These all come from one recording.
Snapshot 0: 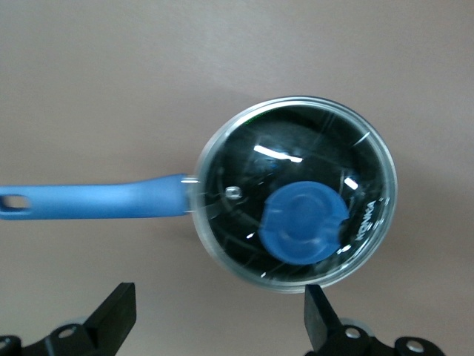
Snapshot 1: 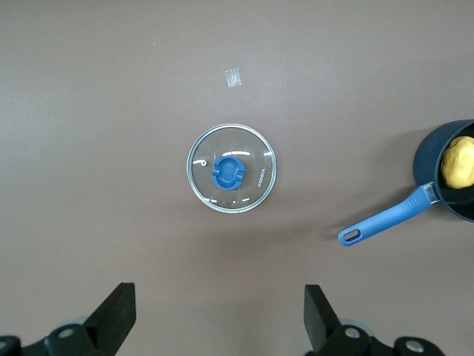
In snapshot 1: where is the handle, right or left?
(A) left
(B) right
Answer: B
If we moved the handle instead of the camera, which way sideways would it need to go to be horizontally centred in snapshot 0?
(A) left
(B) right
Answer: B
